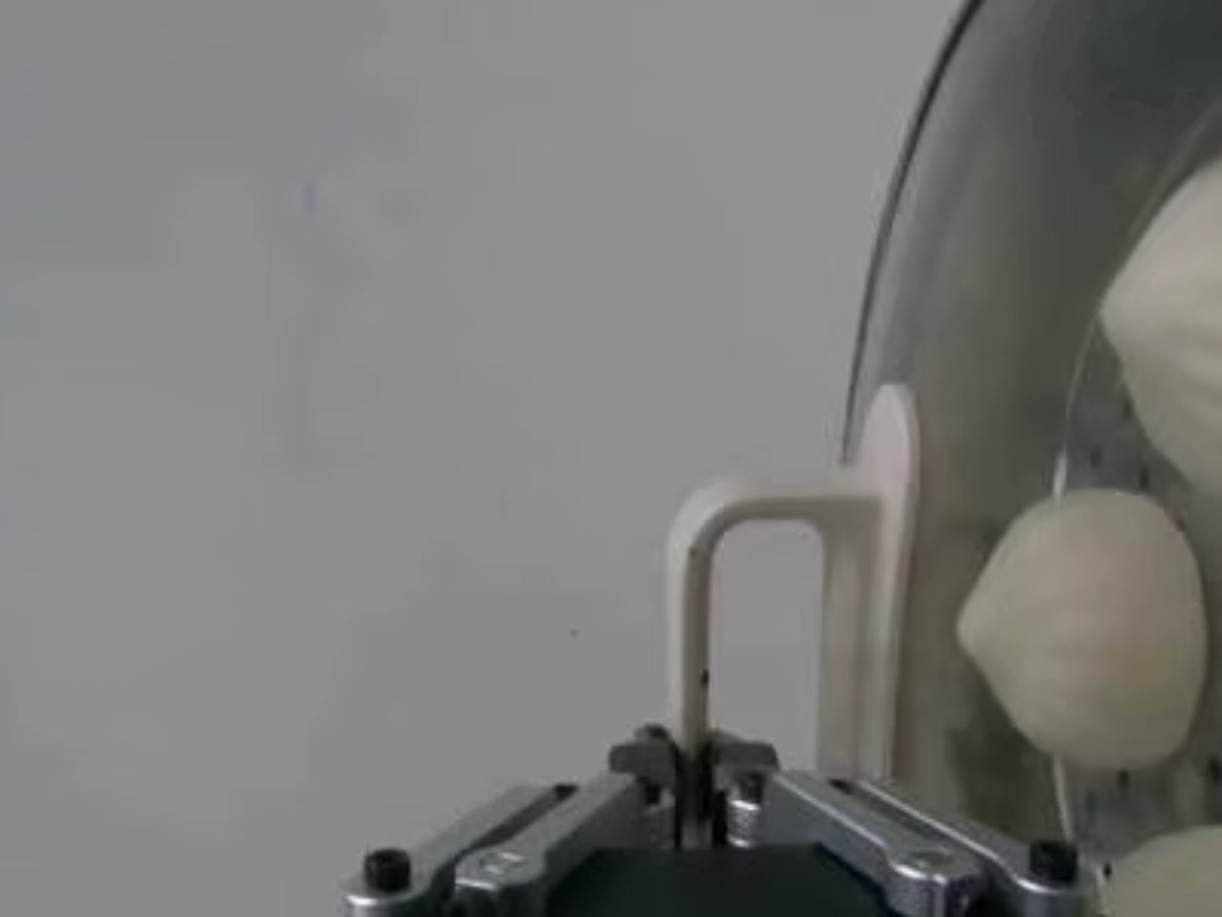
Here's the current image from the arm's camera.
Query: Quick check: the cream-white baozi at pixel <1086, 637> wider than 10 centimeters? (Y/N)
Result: N
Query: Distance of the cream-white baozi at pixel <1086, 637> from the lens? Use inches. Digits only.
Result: 10.4
